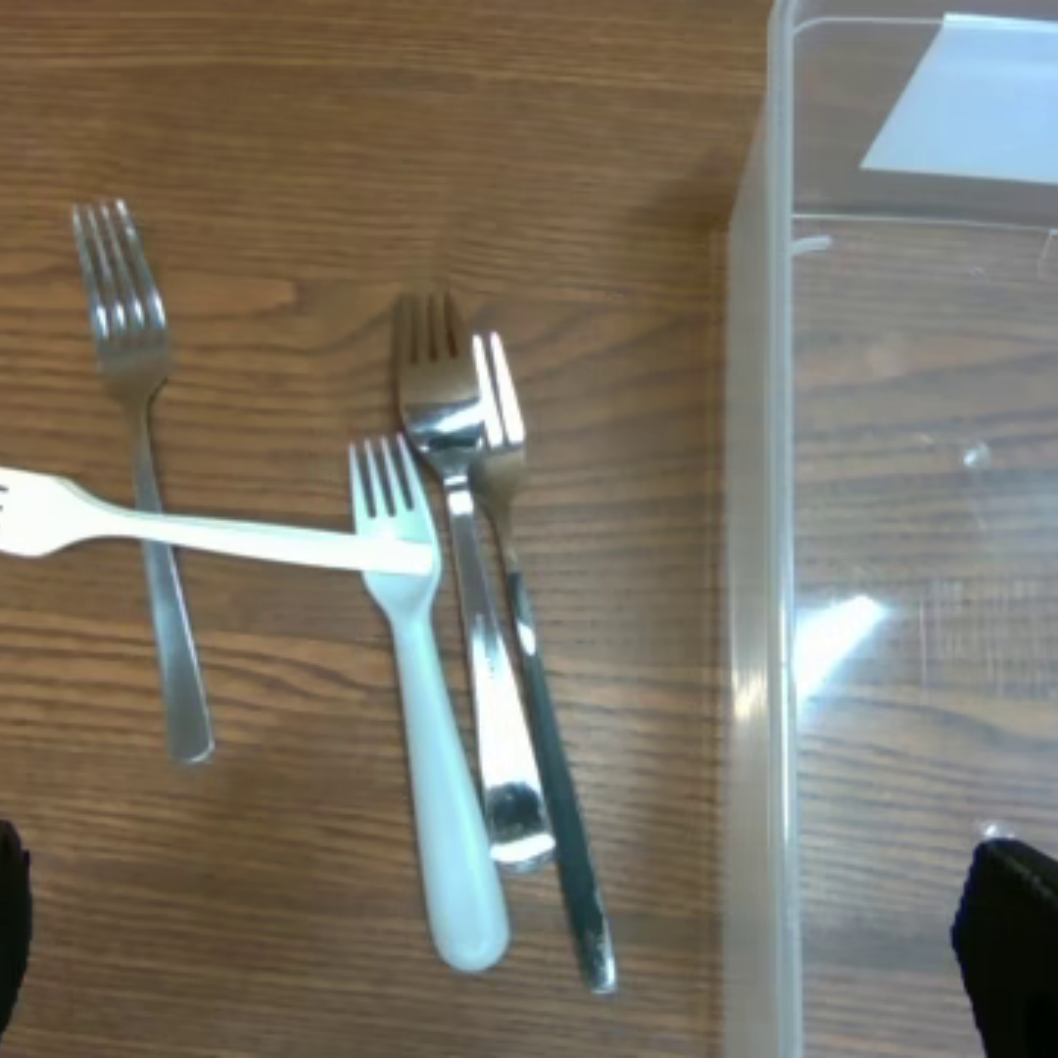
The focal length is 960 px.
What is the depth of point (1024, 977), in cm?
8.4
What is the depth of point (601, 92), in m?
0.348
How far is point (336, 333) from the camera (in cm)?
32.5
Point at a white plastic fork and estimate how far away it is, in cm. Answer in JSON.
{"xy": [468, 915], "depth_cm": 27.6}
